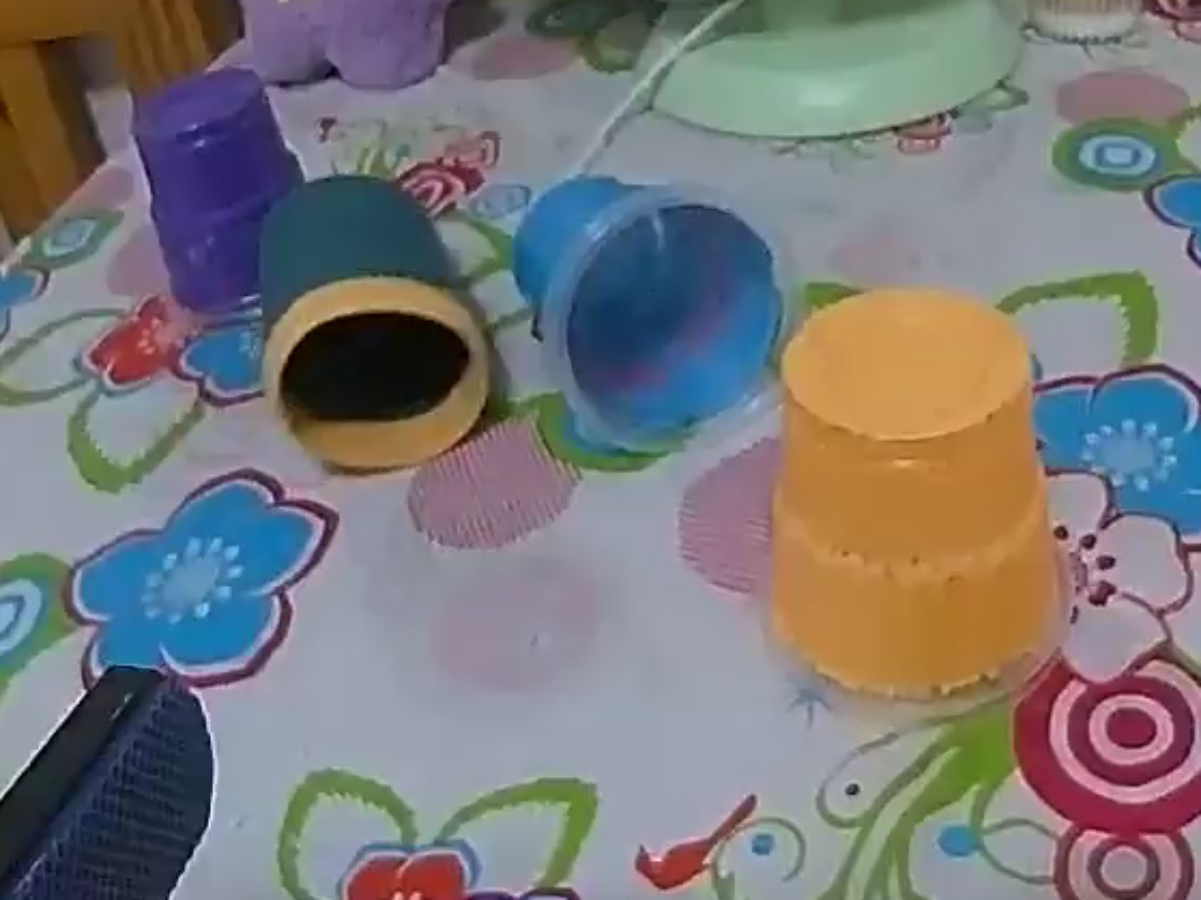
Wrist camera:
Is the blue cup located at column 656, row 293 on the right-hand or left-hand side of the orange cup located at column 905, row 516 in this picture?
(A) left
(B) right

A

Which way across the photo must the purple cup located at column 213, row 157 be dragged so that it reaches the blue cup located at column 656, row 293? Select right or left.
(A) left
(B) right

B

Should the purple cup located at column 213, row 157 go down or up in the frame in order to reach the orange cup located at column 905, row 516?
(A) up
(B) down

B

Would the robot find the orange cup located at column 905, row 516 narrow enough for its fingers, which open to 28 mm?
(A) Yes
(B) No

B

